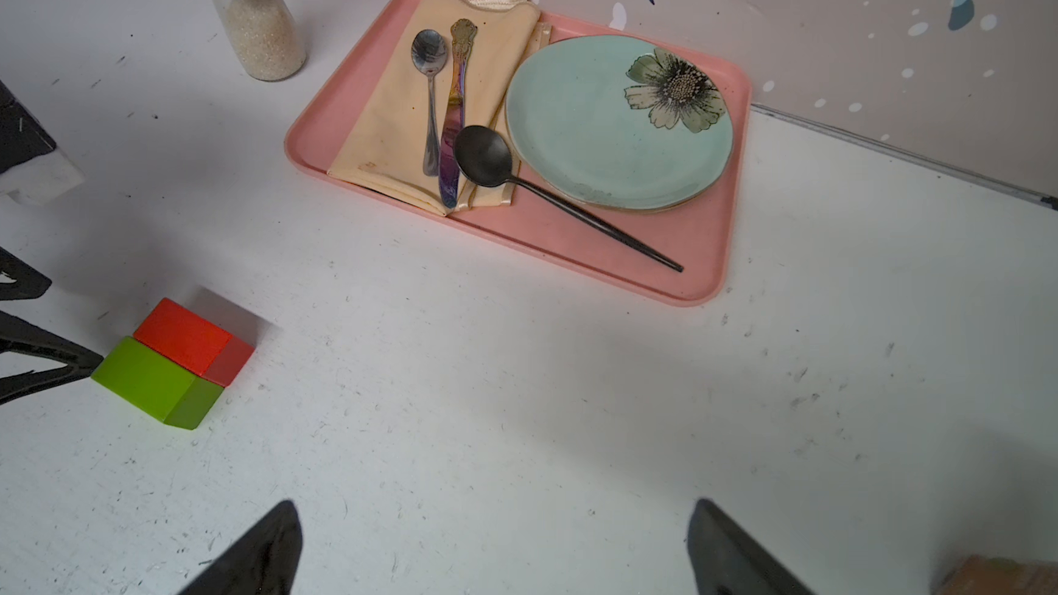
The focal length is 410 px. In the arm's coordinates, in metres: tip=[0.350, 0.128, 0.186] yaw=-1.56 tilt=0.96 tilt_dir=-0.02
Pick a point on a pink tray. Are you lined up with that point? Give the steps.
Pink tray: at (705, 280)
Going straight down, the gripper lands at: (486, 523)
Offset right in the picture ≈ 0.167 m
Offset up in the picture ≈ 0.156 m
Picture right, in the arm's axes = (cos(yaw), sin(yaw)) = (cos(-1.56), sin(-1.56)) = (0.011, -1.000)
Picture up, in the arm's axes = (-sin(yaw), cos(yaw)) = (1.000, 0.011)
Move = offset right * picture right + offset up * picture up = 0.167 * (0.011, -1.000) + 0.156 * (1.000, 0.011) = (0.158, -0.165) m
Goal = tip + move = (0.350, 0.128) + (0.158, -0.165) = (0.508, -0.037) m
Distance to move = sqrt(0.158^2 + (-0.165)^2) = 0.228 m
Lined up (within 0.02 m)? 0.228 >= 0.02, so no
